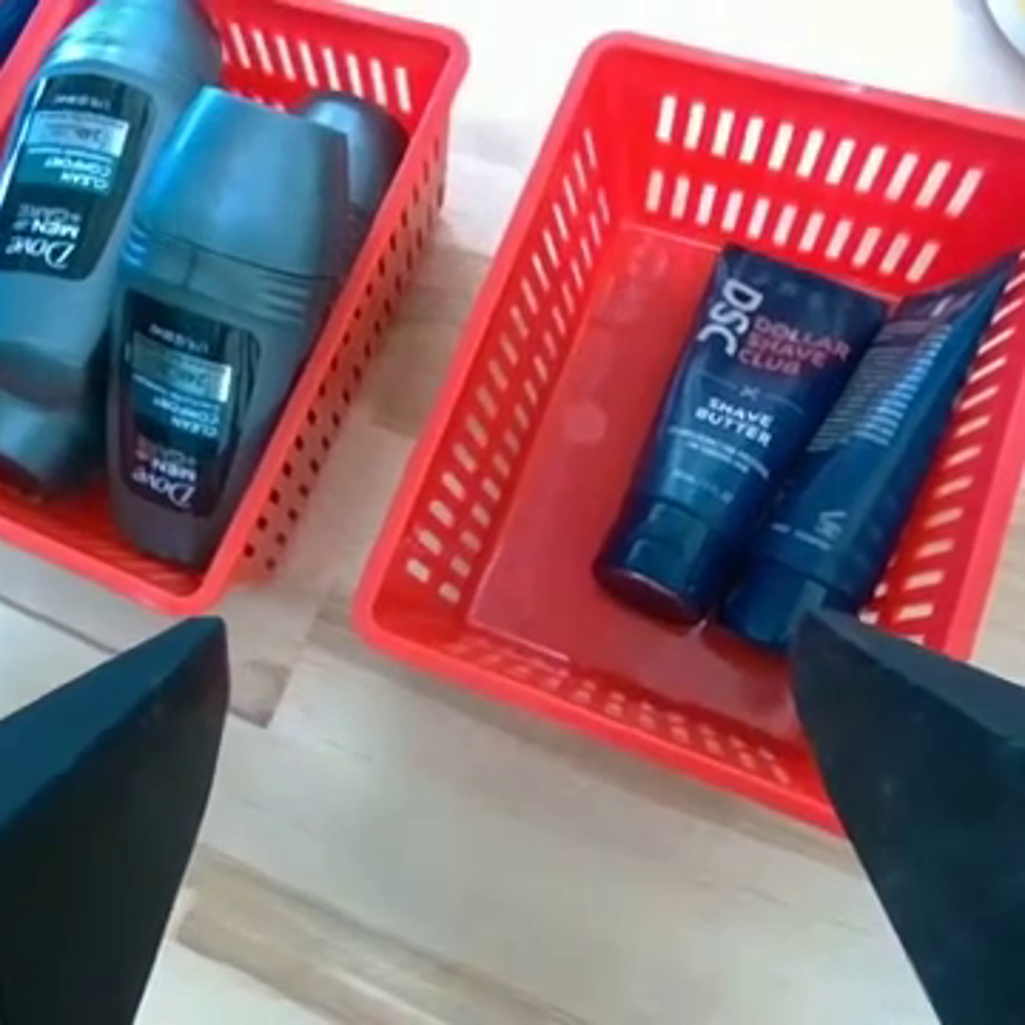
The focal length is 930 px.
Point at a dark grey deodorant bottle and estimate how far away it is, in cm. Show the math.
Pixel: (232, 266)
Opposite edges: (117, 299), (302, 364)
Apparent size = √((302 - 117)² + (364 - 299)²) = 196 px
Real size ≈ 4.2 cm
Distance from the camera = focal length × real size / apparent size = 930 × 4.2 / 196 = 19.9 cm
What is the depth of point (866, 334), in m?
0.237
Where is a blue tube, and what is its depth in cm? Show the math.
Pixel: (852, 493)
Opposite edges: (774, 648), (957, 283)
Apparent size = √((957 - 774)² + (648 - 283)²) = 408 px
Real size ≈ 9.7 cm
Distance from the camera = focal length × real size / apparent size = 930 × 9.7 / 408 = 22.1 cm
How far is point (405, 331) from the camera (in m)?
0.267
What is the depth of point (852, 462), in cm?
20.9
